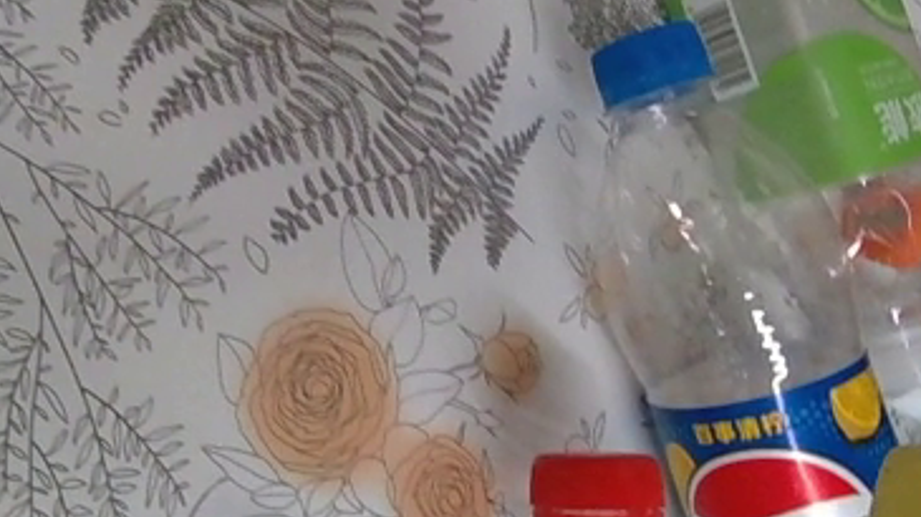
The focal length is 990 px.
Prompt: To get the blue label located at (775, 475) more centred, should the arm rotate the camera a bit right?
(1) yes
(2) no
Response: (1)

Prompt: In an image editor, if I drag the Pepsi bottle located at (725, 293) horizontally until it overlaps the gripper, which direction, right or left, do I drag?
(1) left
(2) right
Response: (1)

